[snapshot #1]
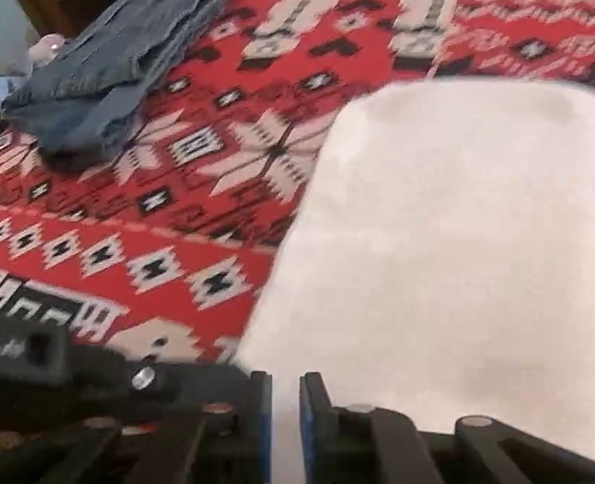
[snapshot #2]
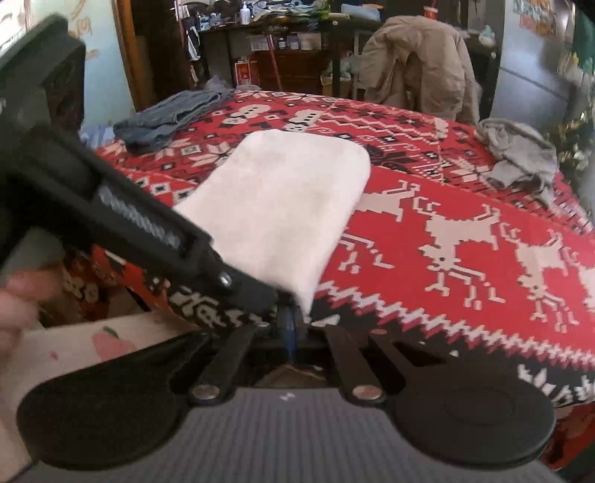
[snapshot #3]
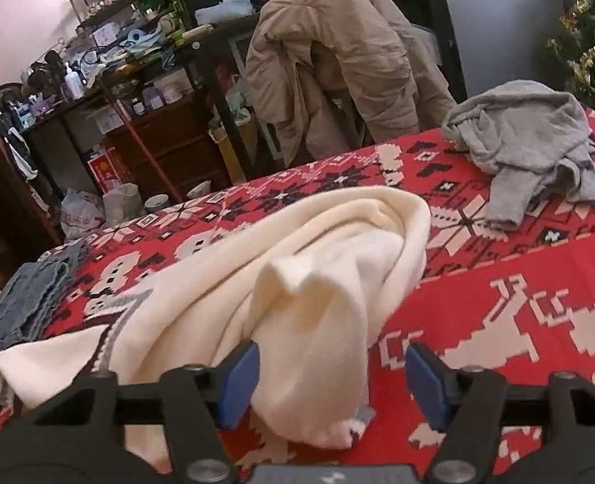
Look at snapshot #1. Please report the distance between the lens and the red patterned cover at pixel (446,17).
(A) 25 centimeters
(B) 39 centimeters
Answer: (B) 39 centimeters
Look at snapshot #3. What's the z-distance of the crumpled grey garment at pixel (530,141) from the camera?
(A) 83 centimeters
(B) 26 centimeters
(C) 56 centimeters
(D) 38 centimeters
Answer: (D) 38 centimeters
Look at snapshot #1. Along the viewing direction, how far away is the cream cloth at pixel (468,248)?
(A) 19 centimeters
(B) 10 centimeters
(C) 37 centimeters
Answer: (A) 19 centimeters
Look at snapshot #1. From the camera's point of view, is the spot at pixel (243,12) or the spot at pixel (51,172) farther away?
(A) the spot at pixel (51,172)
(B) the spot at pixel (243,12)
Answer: (B) the spot at pixel (243,12)
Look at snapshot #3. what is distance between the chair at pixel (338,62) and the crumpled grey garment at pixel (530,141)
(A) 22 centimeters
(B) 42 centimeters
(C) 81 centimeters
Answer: (C) 81 centimeters
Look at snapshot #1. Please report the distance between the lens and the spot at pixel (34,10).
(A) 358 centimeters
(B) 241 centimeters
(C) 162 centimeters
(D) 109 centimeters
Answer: (C) 162 centimeters
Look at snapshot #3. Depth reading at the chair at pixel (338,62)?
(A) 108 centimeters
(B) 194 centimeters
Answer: (A) 108 centimeters
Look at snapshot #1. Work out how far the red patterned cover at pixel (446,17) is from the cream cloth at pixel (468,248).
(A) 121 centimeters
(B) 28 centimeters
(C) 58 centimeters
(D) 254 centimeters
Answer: (B) 28 centimeters
